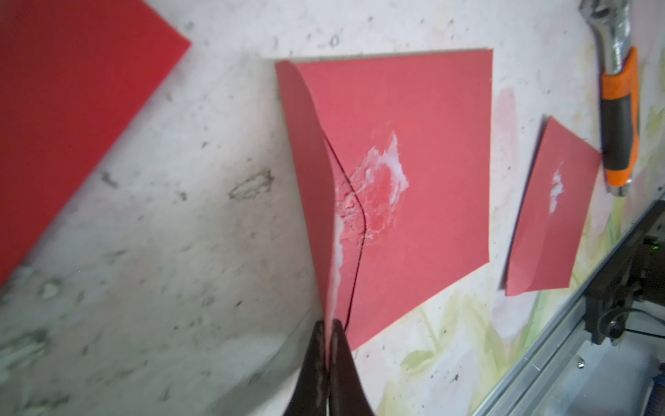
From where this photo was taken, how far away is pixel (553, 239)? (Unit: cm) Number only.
17.7
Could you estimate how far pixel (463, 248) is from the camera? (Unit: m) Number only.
0.130
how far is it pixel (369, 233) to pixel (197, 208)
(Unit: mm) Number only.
64
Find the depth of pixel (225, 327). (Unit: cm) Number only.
8.0
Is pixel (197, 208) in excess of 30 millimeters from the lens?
yes
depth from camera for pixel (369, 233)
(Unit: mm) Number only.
98
